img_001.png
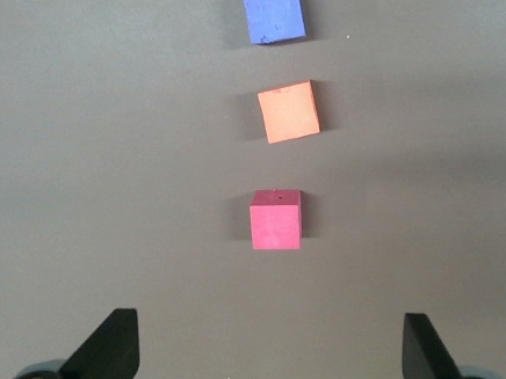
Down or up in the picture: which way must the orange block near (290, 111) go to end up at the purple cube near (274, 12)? up
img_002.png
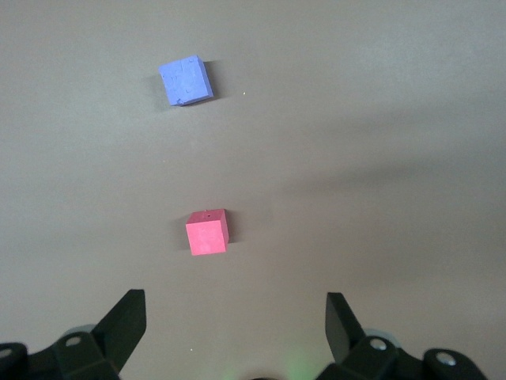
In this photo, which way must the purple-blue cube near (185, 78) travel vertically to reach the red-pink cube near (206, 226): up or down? down
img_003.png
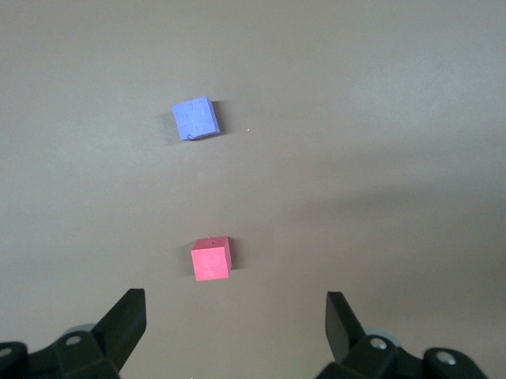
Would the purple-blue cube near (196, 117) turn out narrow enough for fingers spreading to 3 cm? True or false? false
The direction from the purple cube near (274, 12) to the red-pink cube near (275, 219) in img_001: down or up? down
